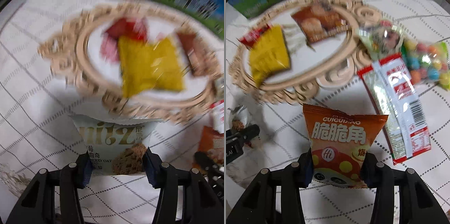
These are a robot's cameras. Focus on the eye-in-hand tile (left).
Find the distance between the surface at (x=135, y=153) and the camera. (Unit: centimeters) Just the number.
8.7
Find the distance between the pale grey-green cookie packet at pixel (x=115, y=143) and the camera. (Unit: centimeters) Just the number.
8.5
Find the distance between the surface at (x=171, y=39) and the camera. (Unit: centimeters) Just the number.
13.0
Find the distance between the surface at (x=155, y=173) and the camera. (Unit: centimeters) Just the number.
6.5
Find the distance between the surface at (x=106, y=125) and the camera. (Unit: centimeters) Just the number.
8.8
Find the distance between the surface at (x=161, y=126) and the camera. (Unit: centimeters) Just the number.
15.1
